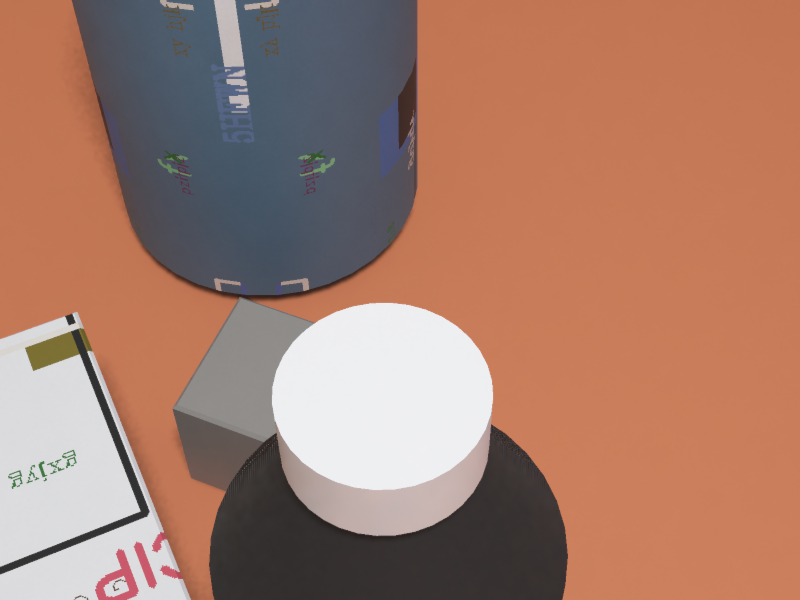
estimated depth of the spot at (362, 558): 19.8 cm
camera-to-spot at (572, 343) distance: 38.0 cm
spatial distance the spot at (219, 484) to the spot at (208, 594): 2.8 cm
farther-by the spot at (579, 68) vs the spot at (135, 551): 15.8 cm
